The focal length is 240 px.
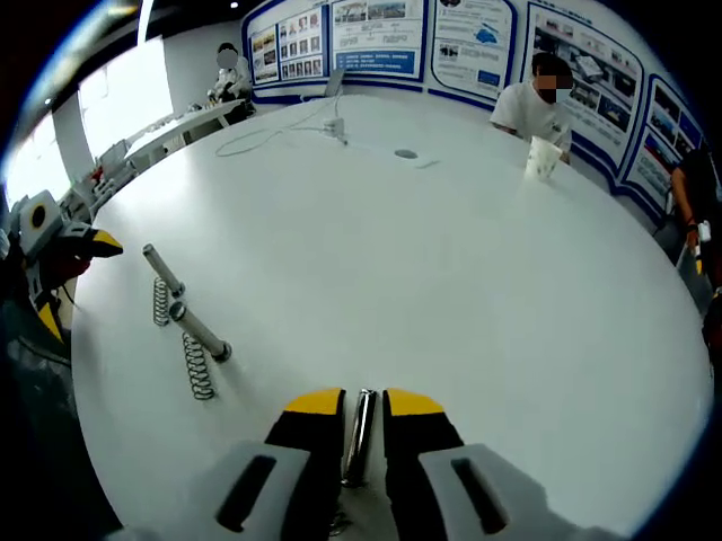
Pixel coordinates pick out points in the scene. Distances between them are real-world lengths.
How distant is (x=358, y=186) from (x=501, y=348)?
238 millimetres

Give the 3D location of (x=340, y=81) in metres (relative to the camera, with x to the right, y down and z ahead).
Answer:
(-0.263, -2.055, 1.852)

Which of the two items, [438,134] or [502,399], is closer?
[502,399]

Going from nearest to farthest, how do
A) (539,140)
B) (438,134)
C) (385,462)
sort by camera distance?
1. (385,462)
2. (539,140)
3. (438,134)

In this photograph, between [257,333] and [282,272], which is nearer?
[257,333]

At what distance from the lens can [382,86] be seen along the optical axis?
1802mm

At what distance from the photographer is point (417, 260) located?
202 mm

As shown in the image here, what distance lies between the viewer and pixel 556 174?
0.412 m

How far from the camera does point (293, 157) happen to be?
1.152 ft

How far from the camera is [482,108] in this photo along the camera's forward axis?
4.573ft

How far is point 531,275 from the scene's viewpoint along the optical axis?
0.637ft

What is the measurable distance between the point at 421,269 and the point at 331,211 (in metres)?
0.117

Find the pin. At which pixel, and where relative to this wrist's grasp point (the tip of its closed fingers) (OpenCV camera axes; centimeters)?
(361, 427), offset (-0.6, 2.0, -1.4)

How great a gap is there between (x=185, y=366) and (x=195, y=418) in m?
0.042

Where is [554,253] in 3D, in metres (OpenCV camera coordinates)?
(0.227, -0.030, 0.218)

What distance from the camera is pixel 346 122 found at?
0.502 meters

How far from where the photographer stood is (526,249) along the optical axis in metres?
0.218

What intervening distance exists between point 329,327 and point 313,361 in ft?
0.089
